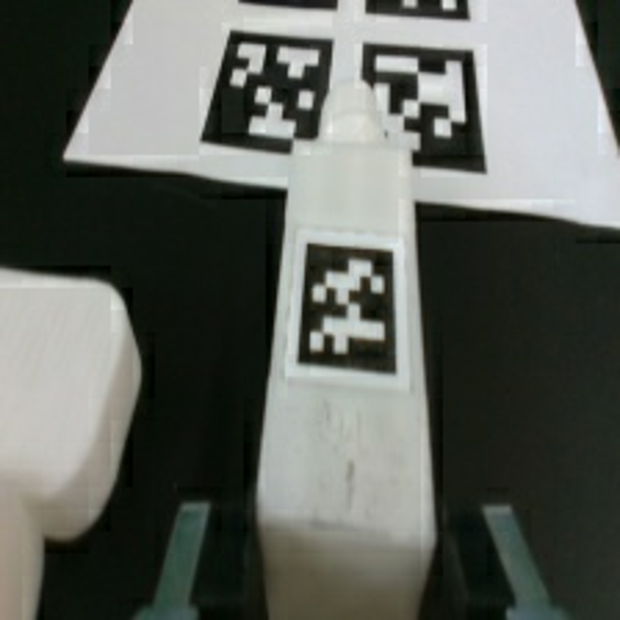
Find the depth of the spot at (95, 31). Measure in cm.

Roughly 20.9 centimeters from the viewpoint.

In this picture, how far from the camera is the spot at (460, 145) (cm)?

The camera is 17.0 centimeters from the spot at (460, 145).

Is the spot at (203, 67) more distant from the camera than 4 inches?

yes

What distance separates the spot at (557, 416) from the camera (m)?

It's roughly 0.122 meters from the lens.

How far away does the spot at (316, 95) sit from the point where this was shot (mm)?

Maybe 185 millimeters.

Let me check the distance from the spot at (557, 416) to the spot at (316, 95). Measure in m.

They're about 0.114 meters apart.

